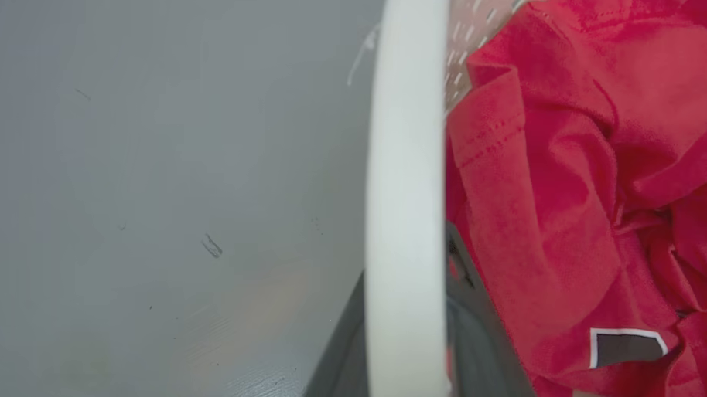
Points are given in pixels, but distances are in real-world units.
the point at [231, 242]–the point at [124, 204] distance: 11.0 cm
lens-to-point at [279, 30] distance: 40.5 cm
the point at [154, 180] camera depth: 39.4 cm
distance camera to the point at [231, 242]: 38.3 cm
farther of the point at [124, 204] and the point at [650, 184]: the point at [124, 204]
the point at [89, 193] depth value: 39.5 cm
the point at [58, 198] depth: 39.5 cm
distance the point at [279, 30] to the point at [650, 184]: 37.0 cm
